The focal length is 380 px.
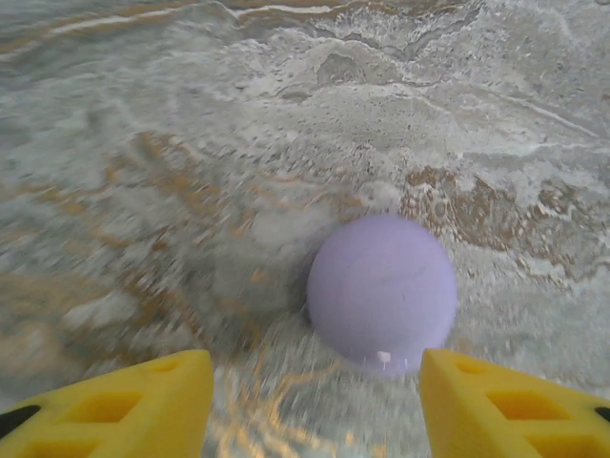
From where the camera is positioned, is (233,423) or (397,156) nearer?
(233,423)

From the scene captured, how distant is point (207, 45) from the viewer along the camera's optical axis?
115 mm

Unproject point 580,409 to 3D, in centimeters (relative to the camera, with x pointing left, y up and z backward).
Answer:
(-4.5, -3.0, -6.1)

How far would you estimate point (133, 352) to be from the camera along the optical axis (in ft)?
0.336

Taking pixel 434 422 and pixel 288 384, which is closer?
pixel 434 422

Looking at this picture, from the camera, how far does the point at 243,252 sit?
0.115 m

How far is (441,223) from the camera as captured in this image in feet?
0.468

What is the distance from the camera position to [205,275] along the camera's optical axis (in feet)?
0.363

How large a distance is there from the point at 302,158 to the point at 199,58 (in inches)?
1.73

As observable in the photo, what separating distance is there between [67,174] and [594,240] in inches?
8.39

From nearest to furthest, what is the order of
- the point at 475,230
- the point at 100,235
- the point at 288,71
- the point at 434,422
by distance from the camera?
the point at 434,422
the point at 100,235
the point at 288,71
the point at 475,230

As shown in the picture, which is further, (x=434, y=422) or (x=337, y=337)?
(x=337, y=337)

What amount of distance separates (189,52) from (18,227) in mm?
68

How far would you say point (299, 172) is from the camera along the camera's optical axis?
0.124m

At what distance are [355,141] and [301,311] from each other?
61 millimetres

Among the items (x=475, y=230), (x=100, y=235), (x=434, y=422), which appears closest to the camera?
(x=434, y=422)

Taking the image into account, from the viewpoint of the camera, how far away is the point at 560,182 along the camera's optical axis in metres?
0.168

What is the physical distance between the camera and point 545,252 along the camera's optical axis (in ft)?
0.531

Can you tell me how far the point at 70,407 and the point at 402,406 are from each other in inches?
4.14

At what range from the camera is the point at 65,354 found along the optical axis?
9.7cm

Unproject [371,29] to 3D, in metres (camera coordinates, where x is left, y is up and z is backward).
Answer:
(-0.023, 0.074, -0.138)

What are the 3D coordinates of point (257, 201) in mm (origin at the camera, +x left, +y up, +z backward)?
(16, 9, -118)

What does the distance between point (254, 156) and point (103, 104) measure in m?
0.044
